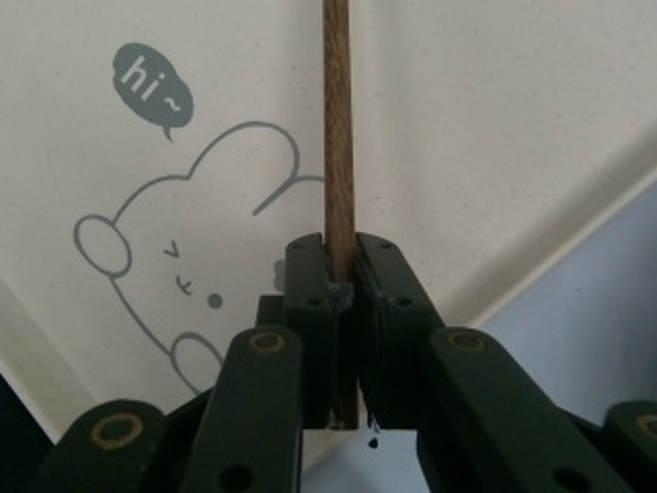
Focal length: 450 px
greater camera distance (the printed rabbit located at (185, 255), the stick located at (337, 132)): The printed rabbit
